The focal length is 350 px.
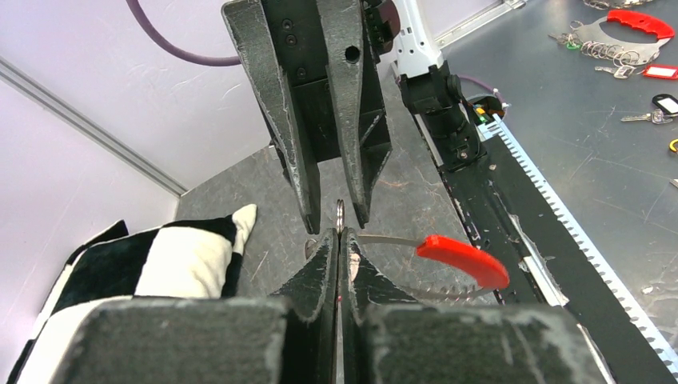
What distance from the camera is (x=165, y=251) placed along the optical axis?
61.0 centimetres

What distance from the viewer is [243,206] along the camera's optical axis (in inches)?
32.89

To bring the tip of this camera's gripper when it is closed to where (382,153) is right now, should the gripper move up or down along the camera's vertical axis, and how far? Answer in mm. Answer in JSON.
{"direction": "up", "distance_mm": 42}

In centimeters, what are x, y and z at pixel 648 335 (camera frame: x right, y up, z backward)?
(31.0, -14.5, -35.0)

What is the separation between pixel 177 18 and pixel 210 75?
0.136 m

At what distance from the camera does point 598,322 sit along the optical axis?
0.373m

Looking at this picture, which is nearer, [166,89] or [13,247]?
[13,247]

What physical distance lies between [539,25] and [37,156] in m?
1.080

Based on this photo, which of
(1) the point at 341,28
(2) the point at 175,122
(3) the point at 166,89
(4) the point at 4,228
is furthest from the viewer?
(2) the point at 175,122

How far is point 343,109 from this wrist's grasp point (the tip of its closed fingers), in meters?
0.059

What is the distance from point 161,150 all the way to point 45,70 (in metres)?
0.292

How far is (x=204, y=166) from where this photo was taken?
1.015 meters

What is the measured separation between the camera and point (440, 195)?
1.878ft

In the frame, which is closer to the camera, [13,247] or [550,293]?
[550,293]

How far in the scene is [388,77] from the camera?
2.755 feet

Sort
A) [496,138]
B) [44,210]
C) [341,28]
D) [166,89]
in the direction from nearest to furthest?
[341,28]
[496,138]
[44,210]
[166,89]

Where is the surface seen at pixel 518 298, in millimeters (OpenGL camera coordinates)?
(217, -132, -428)

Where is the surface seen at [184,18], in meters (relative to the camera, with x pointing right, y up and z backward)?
(-0.340, 0.371, -0.727)

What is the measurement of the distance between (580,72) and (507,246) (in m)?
0.335

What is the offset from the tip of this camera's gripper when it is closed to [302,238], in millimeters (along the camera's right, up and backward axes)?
(-79, -69, -525)

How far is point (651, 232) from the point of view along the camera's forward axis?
0.396 meters

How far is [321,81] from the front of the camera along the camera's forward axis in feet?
0.626

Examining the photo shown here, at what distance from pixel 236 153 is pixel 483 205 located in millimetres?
716

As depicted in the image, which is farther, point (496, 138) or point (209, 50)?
point (209, 50)

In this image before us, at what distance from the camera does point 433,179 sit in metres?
0.596

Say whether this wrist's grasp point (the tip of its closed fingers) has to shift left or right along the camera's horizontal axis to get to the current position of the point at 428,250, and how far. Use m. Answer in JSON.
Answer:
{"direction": "right", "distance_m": 0.041}

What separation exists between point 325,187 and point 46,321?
1.721ft
